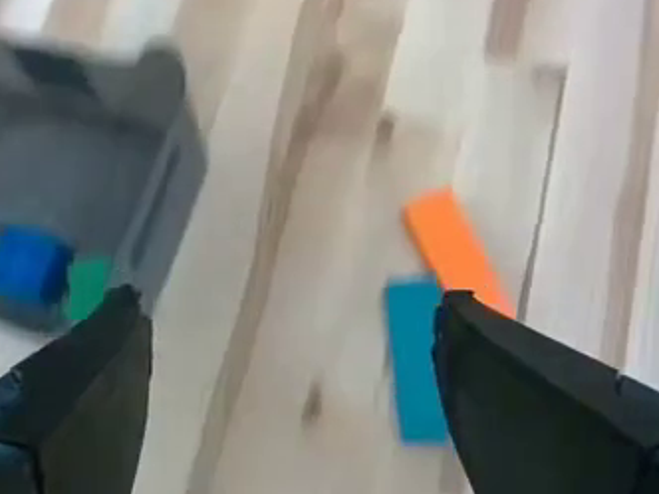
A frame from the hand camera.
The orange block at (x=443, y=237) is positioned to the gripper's right.
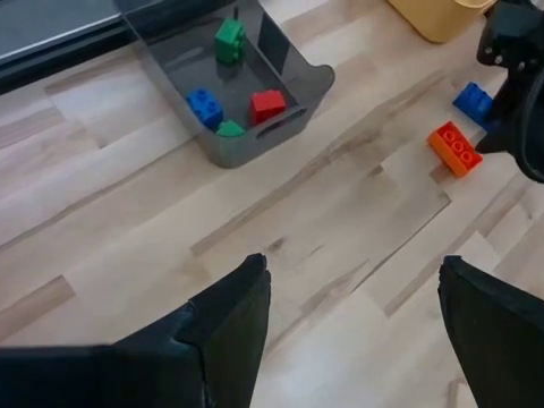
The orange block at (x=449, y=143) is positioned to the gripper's right.
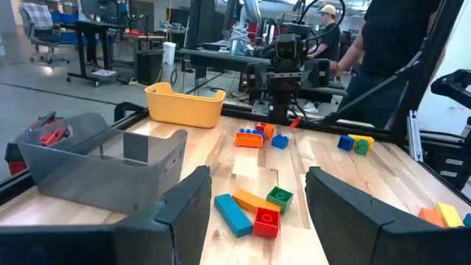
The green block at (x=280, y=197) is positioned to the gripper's right.
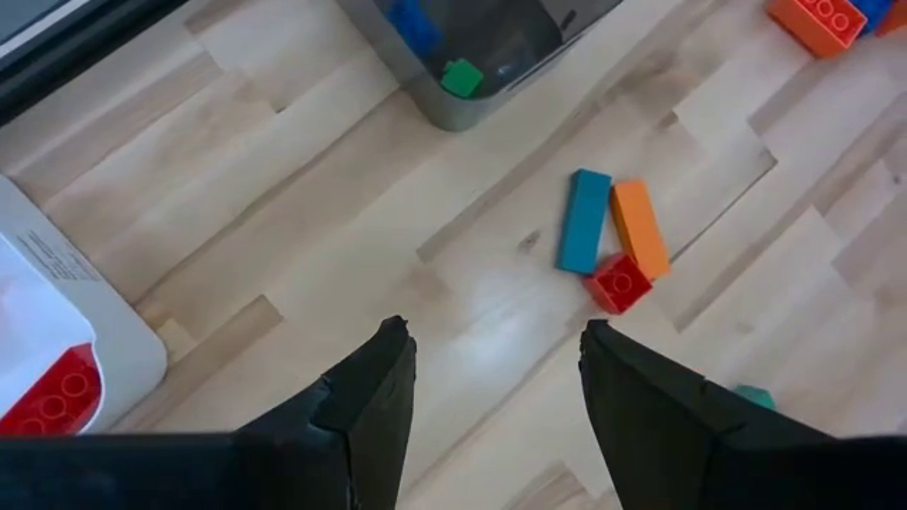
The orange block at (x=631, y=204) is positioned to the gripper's right.
